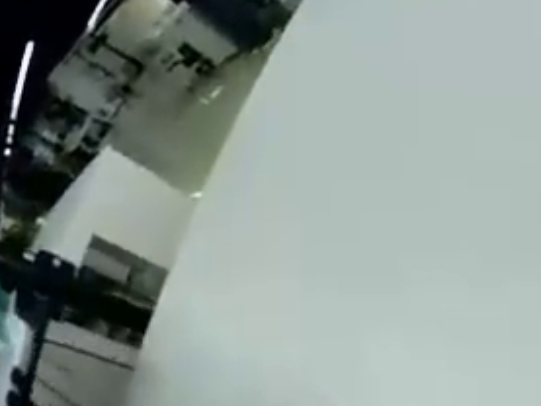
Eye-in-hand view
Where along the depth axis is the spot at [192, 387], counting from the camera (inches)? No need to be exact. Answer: 13 inches.
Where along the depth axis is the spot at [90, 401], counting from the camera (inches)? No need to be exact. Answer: 57 inches.
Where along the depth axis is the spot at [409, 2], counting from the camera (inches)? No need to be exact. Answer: 16 inches.
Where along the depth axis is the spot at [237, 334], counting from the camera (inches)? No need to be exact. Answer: 13 inches.
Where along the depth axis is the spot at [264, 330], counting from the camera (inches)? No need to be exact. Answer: 12 inches.
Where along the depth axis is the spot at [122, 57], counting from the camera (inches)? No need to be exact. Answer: 196 inches.
